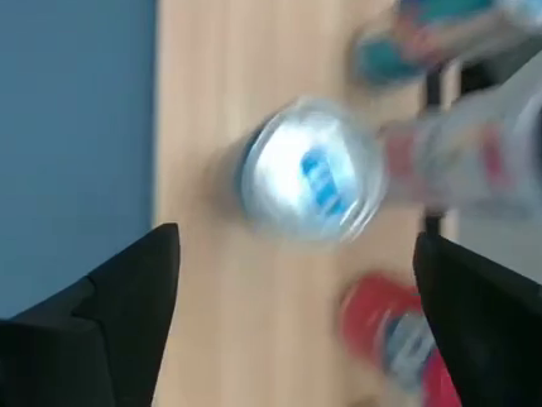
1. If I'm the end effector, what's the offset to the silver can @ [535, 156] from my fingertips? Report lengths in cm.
8.9 centimetres right, 1.2 centimetres up and 4.8 centimetres forward from the fingertips.
